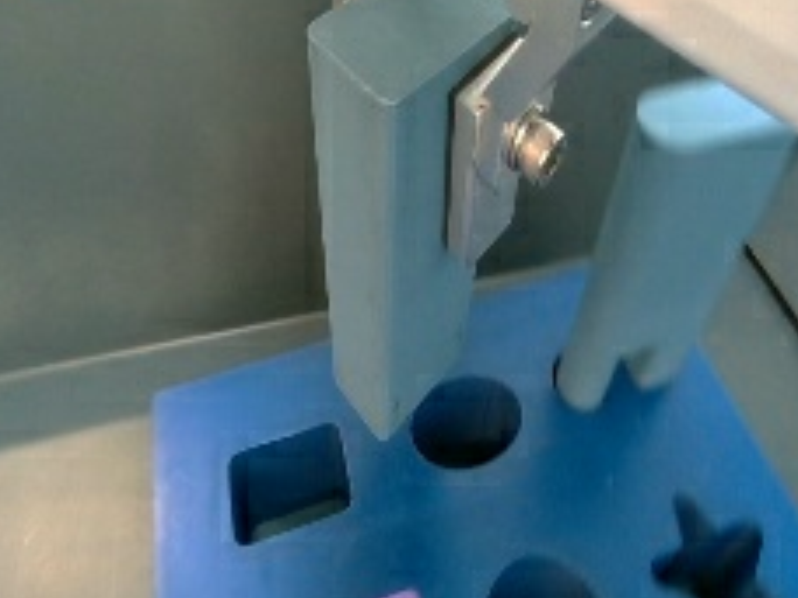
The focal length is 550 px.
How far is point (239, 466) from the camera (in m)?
0.212
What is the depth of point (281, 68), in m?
0.252
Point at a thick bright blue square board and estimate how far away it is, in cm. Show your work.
Location: (589, 494)
Edges: (159, 505), (792, 505)
Size in the image = 792 - 159 = 633 px
True size: about 23.6 cm
Depth = focal length * true size / size in the image = 550 * 23.6 / 633 = 20.5 cm
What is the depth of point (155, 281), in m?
0.278
